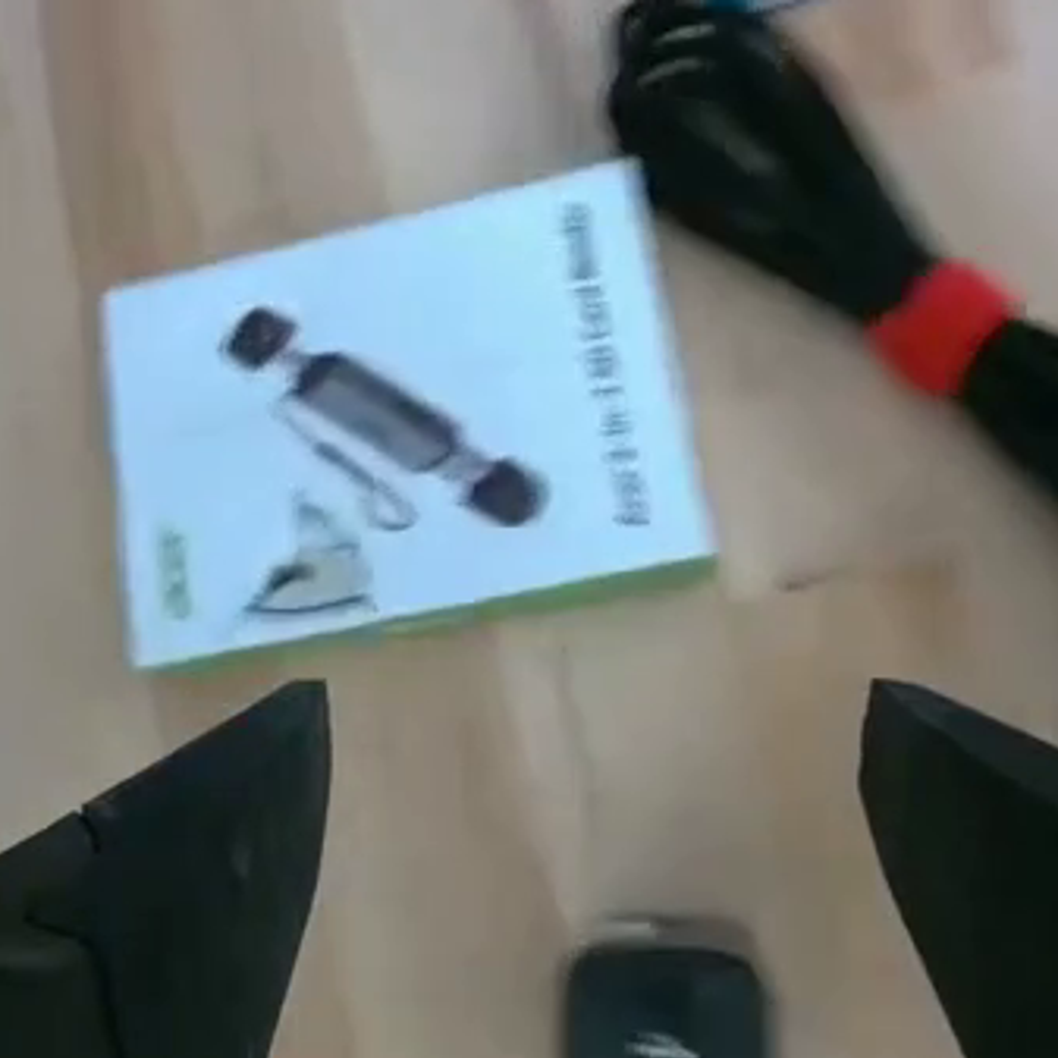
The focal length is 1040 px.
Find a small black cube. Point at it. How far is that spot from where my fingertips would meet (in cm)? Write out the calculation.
Where the fingertips would meet: at (622, 739), depth ≈ 10.9 cm
Small black cube: at (660, 1021), depth ≈ 14.9 cm
Ahead = object depth − fingertip depth = 14.9 − 10.9 = 4.0 cm
Right of the fingertips ≈ 1.0 cm
Down from the fingertips ≈ 4.8 cm
Distance = √(ahead² + right² + down²) = √(4.0² + 1.0² + 4.8²) = 6.3 cm
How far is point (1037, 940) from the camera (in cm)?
7.7
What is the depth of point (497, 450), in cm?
20.0
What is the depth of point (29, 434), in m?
0.238
